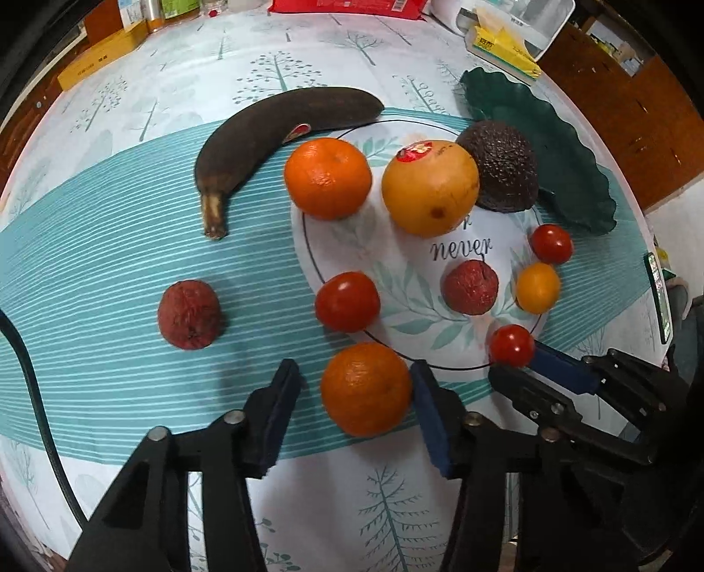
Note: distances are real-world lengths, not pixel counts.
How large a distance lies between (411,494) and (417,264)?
131 mm

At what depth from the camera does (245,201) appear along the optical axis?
142 millimetres

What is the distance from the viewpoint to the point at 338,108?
14.5cm

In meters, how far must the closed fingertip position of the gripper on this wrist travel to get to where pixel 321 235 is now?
0.072

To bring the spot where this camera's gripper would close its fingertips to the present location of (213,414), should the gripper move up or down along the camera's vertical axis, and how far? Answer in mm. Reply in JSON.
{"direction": "down", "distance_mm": 23}

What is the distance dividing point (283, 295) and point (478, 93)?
0.283 metres

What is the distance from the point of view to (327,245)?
0.473ft

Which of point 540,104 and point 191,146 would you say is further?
point 540,104

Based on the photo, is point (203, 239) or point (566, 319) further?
point (566, 319)

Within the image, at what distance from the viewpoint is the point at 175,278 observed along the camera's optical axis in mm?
125

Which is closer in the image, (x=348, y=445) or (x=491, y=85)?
(x=348, y=445)

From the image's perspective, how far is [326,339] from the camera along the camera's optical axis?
0.432 feet

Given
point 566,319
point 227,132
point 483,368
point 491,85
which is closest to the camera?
point 227,132

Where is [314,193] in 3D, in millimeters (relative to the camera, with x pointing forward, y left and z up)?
(120, 17, 49)

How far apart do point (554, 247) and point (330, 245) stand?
0.516 ft

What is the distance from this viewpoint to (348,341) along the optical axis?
133 millimetres

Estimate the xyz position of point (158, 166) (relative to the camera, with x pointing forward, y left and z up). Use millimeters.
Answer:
(138, 136, 93)

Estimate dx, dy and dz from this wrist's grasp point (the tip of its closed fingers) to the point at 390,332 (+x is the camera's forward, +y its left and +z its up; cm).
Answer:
(0.8, -2.1, 1.7)

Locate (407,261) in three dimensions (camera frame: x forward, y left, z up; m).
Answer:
(0.150, -0.032, 0.021)

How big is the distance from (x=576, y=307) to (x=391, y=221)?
17.7 cm

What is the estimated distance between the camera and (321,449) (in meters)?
0.118

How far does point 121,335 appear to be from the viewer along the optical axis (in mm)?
111

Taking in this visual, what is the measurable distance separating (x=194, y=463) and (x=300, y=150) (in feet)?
0.456

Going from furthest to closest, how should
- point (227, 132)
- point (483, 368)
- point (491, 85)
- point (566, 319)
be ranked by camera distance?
point (491, 85), point (566, 319), point (483, 368), point (227, 132)

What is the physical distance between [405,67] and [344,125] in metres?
0.158

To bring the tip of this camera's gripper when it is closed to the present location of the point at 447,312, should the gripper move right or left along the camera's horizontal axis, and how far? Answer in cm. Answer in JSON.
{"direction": "right", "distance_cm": 5.5}

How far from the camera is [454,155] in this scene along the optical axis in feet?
0.364
